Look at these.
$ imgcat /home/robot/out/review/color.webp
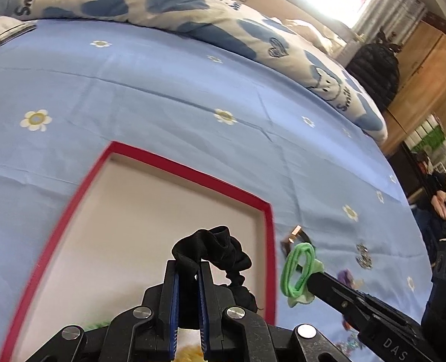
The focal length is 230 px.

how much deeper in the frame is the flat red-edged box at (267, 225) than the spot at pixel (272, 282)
2.3 inches
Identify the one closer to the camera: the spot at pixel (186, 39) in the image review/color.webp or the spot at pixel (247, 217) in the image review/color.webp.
the spot at pixel (247, 217) in the image review/color.webp
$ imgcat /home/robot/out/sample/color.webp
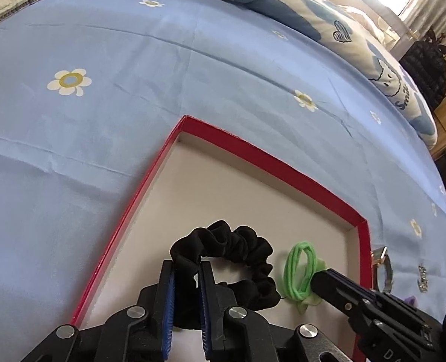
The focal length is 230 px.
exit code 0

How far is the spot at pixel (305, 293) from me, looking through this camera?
6.0 inches
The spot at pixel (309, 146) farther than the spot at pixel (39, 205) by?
6.1 inches
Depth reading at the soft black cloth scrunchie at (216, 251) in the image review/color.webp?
5.0 inches
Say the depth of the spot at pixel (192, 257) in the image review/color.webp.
4.5 inches
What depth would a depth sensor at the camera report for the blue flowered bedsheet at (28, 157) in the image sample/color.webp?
5.0 inches
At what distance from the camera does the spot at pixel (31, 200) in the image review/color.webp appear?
6.9 inches
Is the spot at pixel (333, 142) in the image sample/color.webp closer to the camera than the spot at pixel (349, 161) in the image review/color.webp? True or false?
true
